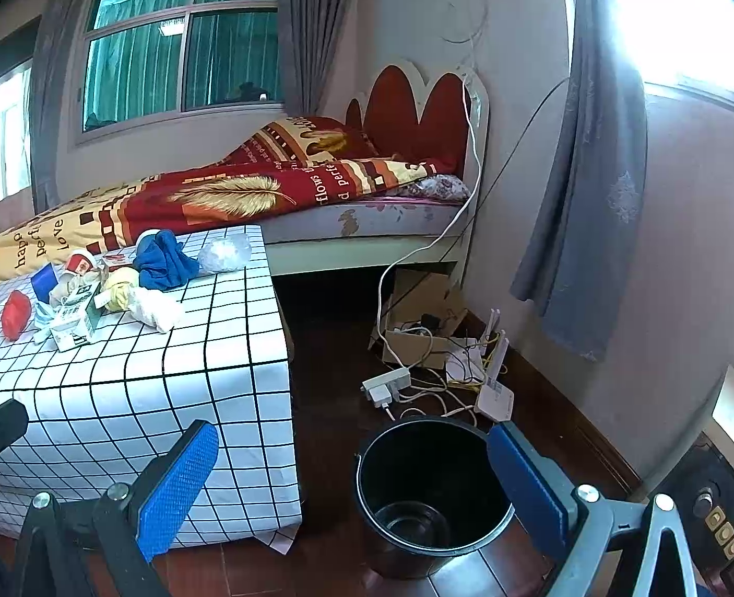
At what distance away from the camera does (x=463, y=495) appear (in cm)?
49.5

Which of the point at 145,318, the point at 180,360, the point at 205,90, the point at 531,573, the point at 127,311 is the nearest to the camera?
the point at 180,360

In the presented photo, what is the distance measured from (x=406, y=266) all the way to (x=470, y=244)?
25.3 cm

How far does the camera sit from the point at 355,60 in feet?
6.107

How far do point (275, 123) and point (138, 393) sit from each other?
186.6 cm

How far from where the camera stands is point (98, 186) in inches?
61.24

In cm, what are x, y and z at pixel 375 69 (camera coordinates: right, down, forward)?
(6.7, -140.9, 160.5)

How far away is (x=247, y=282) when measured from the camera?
435mm

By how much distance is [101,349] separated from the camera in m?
0.276

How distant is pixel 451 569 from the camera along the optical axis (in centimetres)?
42.9

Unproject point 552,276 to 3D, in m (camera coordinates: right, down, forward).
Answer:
(0.427, -0.060, 0.650)

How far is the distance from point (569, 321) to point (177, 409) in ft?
2.281

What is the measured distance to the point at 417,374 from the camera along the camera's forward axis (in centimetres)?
94.7

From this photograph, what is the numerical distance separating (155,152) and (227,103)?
2.010 ft

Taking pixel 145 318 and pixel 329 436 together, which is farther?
pixel 329 436

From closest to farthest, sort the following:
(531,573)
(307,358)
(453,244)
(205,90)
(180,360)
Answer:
1. (180,360)
2. (531,573)
3. (307,358)
4. (453,244)
5. (205,90)

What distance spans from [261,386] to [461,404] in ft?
2.239

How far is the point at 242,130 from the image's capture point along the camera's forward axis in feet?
6.208

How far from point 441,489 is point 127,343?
58.6cm

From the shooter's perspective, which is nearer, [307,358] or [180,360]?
[180,360]

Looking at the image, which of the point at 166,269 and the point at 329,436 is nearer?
the point at 166,269

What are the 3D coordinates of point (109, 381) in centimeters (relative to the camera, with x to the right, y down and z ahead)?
(-26.1, 7.8, 24.0)

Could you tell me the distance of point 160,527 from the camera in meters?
0.055
